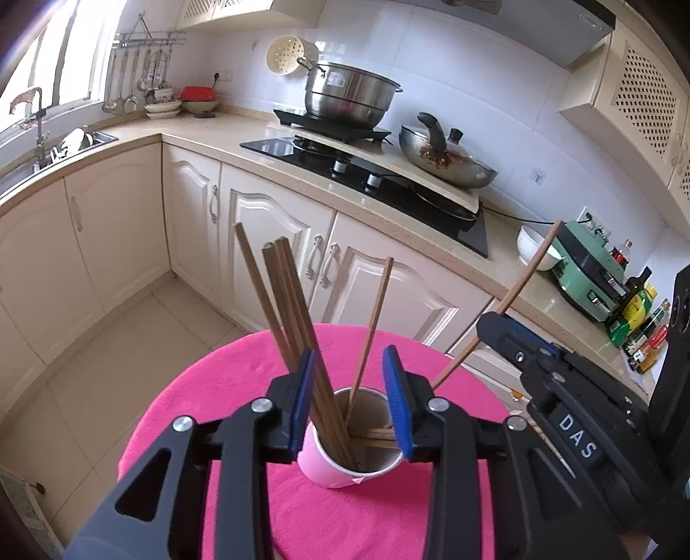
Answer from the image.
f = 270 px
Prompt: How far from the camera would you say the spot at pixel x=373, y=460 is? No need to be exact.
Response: 203 mm

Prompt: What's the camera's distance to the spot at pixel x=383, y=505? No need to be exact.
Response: 221 mm

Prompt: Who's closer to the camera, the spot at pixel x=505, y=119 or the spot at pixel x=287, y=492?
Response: the spot at pixel x=287, y=492

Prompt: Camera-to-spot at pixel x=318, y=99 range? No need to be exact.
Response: 636 mm

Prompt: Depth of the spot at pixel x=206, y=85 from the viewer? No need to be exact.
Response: 1079 mm

